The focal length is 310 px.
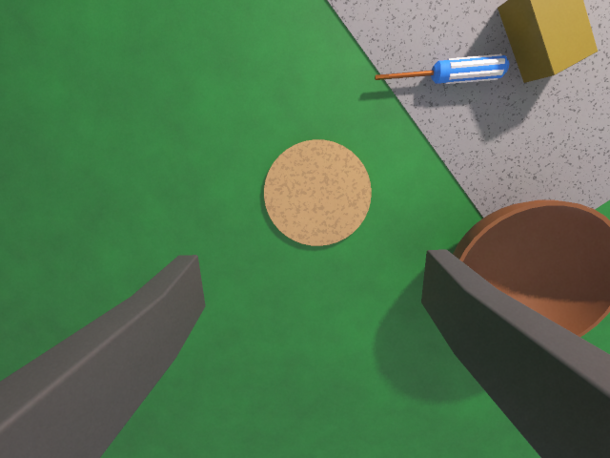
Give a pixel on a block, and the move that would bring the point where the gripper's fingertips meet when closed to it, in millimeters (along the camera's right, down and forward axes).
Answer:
(547, 35), offset (154, -143, 89)

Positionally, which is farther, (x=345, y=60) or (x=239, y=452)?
(x=239, y=452)

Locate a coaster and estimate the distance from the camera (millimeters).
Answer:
(317, 193), 267 millimeters

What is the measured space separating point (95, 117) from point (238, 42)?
13.7 cm

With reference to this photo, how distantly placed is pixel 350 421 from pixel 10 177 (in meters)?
0.415

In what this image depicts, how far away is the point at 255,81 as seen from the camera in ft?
0.810

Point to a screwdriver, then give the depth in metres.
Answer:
(460, 70), 0.223 metres

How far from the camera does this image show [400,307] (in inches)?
11.81

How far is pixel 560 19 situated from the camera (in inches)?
7.75

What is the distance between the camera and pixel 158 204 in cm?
28.1

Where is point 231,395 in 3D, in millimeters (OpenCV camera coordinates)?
(-81, 183, 341)

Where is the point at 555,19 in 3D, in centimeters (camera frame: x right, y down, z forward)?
(15.9, -13.3, 19.7)

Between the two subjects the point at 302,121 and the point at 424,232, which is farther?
the point at 424,232

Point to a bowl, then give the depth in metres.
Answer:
(545, 260), 0.272 metres

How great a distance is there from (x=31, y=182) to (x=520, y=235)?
1.433 ft

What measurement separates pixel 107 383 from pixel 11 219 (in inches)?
12.96

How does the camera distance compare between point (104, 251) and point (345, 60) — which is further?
point (104, 251)

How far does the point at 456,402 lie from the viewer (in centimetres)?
33.0

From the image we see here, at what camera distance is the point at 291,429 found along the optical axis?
0.352 m

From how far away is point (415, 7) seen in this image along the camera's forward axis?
0.226 metres

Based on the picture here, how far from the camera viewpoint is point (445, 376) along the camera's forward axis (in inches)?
12.64
